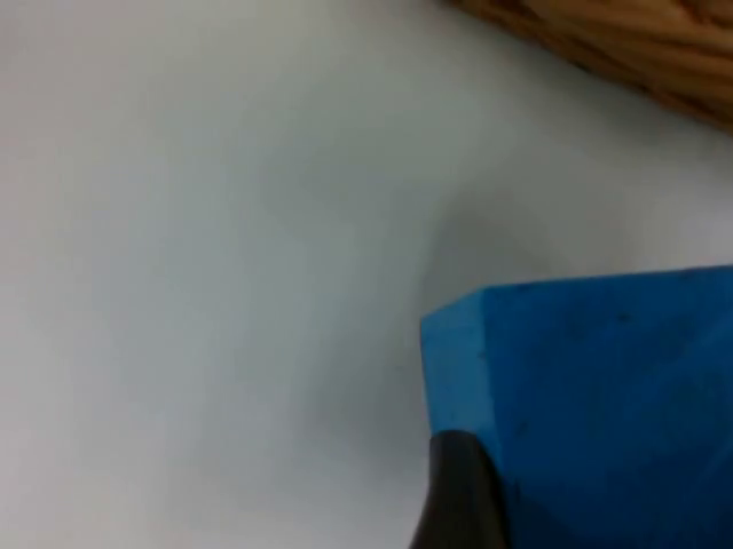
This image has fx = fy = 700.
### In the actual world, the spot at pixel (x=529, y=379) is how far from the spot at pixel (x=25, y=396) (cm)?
11.4 cm

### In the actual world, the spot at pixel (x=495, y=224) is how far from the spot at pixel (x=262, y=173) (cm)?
5.7 cm

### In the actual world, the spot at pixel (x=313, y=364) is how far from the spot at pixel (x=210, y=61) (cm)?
7.7 cm

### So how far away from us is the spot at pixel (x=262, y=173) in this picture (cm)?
16.7 cm

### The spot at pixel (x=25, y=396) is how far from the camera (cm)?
15.9 cm

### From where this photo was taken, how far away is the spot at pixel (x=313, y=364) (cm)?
16.3 cm

